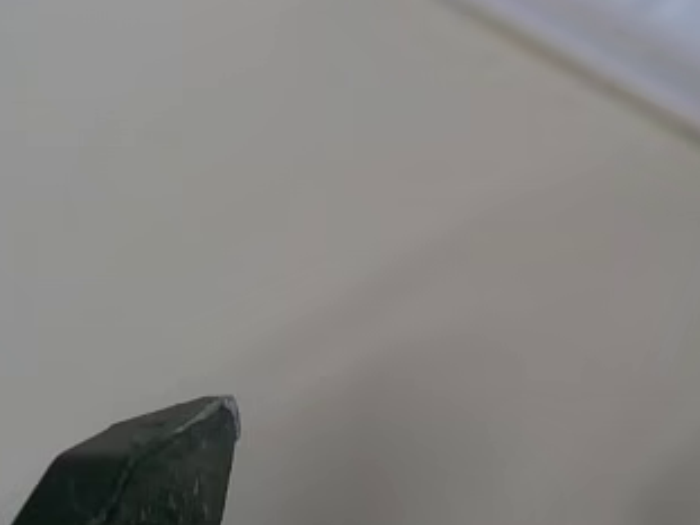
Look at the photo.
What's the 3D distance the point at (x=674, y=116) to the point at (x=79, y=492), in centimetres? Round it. 14
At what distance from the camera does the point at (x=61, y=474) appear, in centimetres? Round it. 8
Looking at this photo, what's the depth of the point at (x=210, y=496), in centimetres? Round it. 9
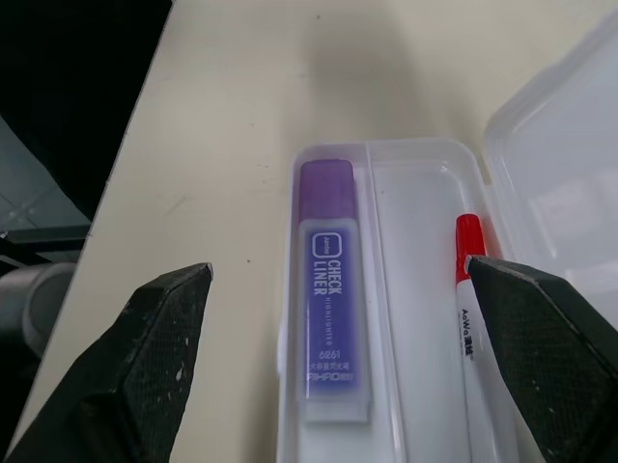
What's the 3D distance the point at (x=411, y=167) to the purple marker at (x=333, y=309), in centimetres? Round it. 9
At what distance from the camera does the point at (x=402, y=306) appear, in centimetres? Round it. 15
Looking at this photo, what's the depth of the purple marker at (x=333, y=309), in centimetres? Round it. 14
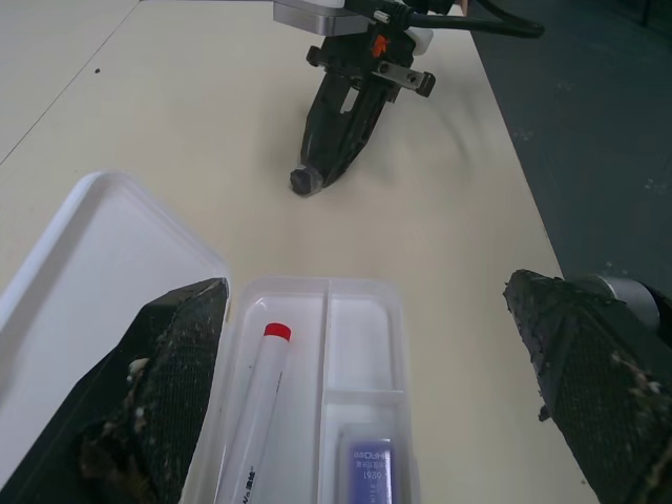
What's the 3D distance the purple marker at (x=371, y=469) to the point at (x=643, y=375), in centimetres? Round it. 13
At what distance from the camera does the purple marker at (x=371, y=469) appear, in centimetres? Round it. 16
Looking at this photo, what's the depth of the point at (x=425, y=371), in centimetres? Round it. 20
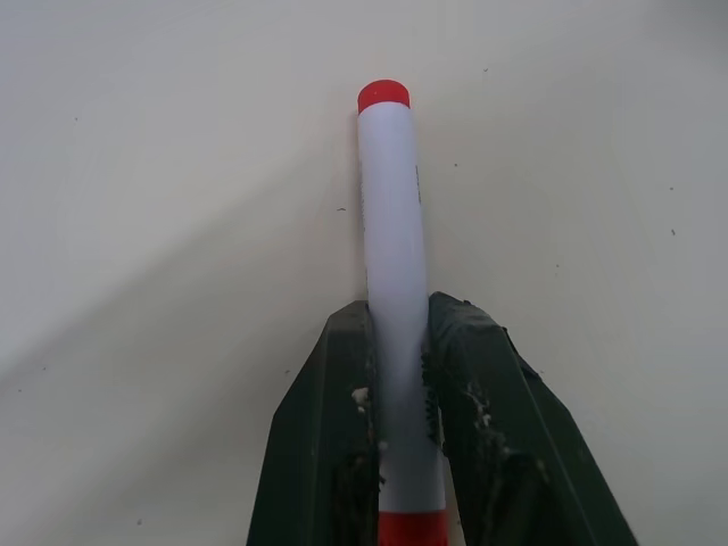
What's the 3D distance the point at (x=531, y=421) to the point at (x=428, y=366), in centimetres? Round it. 3
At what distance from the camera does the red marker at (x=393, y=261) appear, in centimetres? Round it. 9
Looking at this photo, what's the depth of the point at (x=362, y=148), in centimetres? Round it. 10
